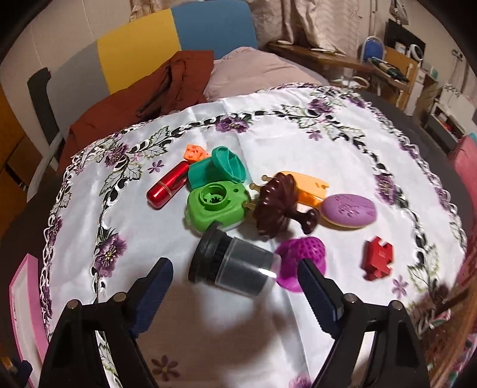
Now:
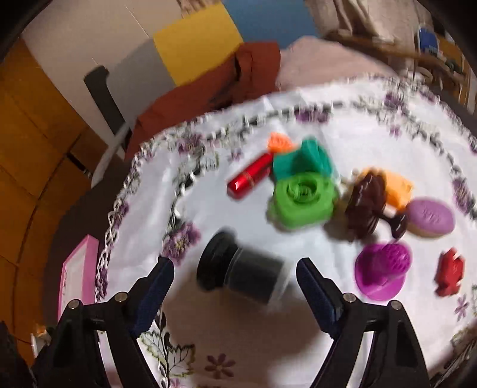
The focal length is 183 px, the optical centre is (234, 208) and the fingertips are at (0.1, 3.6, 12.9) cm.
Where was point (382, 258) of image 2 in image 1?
[294, 253]
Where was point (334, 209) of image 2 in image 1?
[244, 212]
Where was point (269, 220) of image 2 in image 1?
[186, 226]
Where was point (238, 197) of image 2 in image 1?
[157, 206]
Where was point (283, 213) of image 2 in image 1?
[196, 219]
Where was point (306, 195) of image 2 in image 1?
[216, 200]
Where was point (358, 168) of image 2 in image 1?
[272, 173]
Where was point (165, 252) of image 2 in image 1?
[97, 264]
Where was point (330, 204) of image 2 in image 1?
[240, 208]
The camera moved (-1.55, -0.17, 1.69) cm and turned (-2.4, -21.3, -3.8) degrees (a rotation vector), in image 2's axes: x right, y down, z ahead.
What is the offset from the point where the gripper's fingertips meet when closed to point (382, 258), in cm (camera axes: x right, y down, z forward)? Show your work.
Same point in image 1: (294, 253)
Lens distortion: too large to triangulate
Depth ≈ 10.4 cm
Right of the camera ≈ 11.5 cm
Down from the camera ≈ 3.9 cm
Offset = (right, down, depth) - fingertips = (11.5, 3.9, 10.4) - (0.1, 3.6, 12.9) = (11.4, 0.3, -2.5) cm
Between the fingers? no
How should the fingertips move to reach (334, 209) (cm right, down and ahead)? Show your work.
Same point in image 1: (244, 212)
Lens distortion: too large to triangulate
Depth ≈ 15.1 cm
Right of the camera ≈ 9.2 cm
Down from the camera ≈ 0.1 cm
Offset = (right, down, depth) - fingertips = (9.2, 0.1, 15.1) - (0.1, 3.6, 12.9) = (9.1, -3.5, 2.2) cm
Between the fingers? no
